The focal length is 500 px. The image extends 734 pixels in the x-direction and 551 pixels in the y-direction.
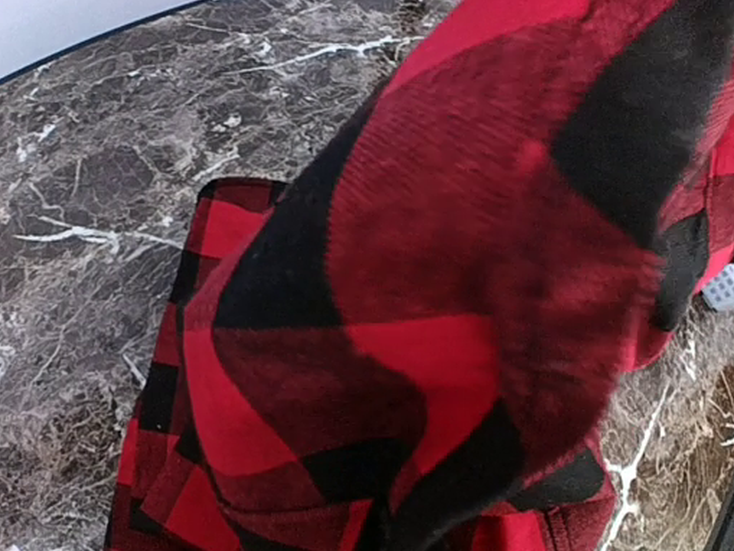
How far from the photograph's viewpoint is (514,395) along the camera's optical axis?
0.06 m

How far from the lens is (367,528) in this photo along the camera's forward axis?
0.260 ft

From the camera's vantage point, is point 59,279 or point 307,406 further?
point 59,279

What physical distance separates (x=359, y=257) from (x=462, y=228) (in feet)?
0.05

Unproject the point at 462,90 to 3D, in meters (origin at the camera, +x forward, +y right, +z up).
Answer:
(0.060, 0.012, 0.024)

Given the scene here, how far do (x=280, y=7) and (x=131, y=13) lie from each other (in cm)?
16.2

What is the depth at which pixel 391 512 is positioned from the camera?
0.08m

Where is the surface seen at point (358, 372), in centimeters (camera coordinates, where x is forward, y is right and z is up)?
(7.6, -0.1, -1.5)

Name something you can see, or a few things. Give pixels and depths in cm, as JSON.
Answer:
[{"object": "flannel", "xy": [488, 297], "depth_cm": 6.3}]

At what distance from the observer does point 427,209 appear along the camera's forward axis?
64mm

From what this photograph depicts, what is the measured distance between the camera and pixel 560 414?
6.0 cm

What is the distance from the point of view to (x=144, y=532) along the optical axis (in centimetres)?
22.7

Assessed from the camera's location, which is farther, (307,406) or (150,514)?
(150,514)

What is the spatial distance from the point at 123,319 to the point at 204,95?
0.21 meters

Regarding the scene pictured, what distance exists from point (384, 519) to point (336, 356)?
0.03 m

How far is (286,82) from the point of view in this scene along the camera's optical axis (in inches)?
16.51

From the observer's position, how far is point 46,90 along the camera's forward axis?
13.73 inches

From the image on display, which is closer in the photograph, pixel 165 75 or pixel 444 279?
pixel 444 279
